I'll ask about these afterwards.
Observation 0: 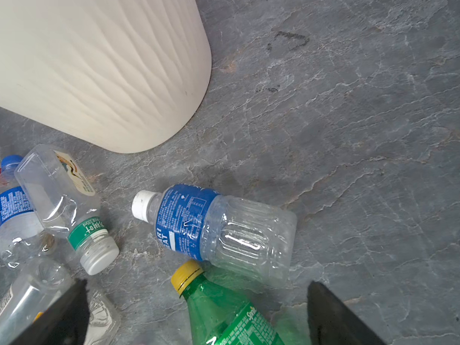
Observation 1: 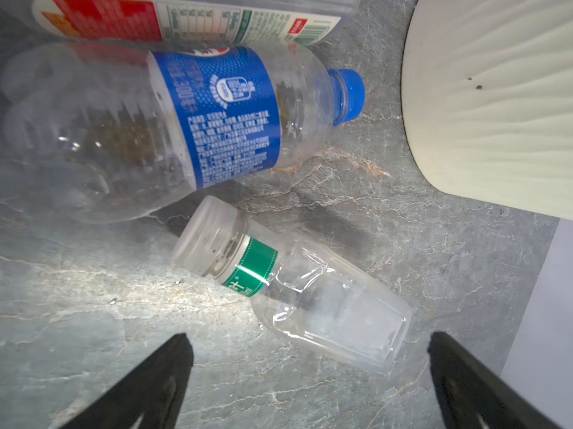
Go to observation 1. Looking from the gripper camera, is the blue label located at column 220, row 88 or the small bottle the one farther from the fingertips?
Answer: blue label
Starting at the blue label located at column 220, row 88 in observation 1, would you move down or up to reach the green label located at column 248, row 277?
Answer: down
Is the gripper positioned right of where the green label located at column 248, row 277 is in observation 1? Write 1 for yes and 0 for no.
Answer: 1
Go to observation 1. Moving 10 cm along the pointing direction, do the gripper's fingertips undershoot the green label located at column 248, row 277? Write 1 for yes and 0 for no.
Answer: 0
